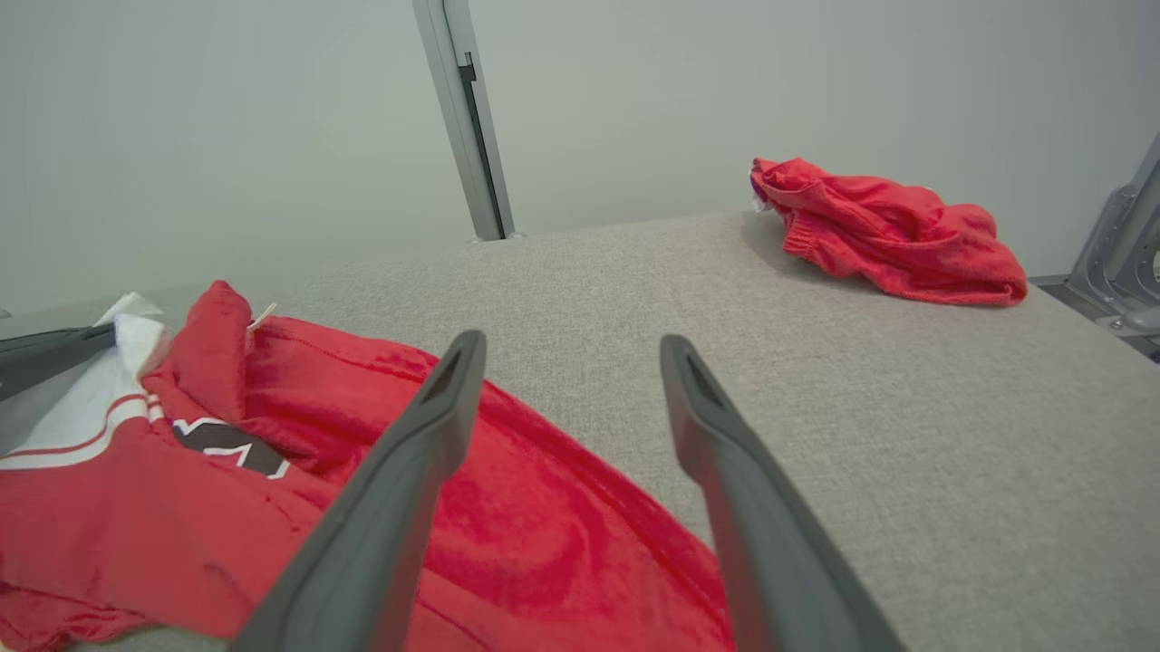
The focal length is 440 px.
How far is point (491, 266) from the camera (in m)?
0.358
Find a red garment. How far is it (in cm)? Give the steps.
Position in the image: (872, 227)
Endpoints: (876, 285), (900, 185)
Size in pixels = sqrt((900 - 876)^2 + (285 - 185)^2) = 103 px
Actual size ≈ 6.3 cm
Depth = focal length * actual size / size in pixels = 440 * 6.3 / 103 = 26.9 cm
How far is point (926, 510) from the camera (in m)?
0.162
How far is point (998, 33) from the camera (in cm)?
54.5
